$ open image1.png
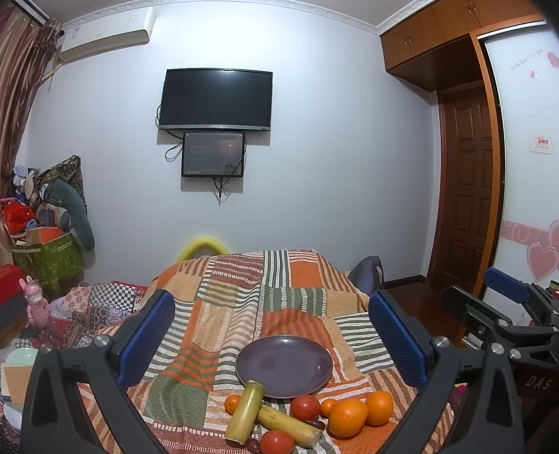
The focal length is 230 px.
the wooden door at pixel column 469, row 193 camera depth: 1.55 m
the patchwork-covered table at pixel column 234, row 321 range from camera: 0.56 m
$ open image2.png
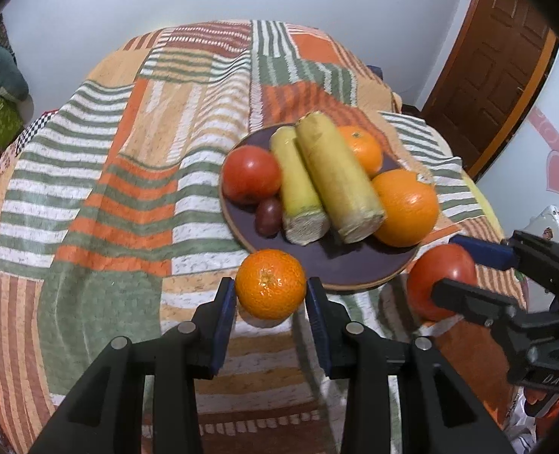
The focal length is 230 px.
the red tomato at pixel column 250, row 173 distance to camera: 0.16 m
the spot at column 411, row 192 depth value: 0.15 m
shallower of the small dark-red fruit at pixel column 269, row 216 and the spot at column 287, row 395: the spot at column 287, row 395
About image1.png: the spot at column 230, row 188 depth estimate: 1.49 m
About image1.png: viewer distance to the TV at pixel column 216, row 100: 1.28 m
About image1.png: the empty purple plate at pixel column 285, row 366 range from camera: 0.42 m
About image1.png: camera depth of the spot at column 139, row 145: 1.27 m
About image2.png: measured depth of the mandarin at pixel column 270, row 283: 0.10 m
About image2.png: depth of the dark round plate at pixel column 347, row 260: 0.17 m
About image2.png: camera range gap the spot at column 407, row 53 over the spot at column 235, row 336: 1.09 m
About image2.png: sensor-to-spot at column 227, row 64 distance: 0.33 m
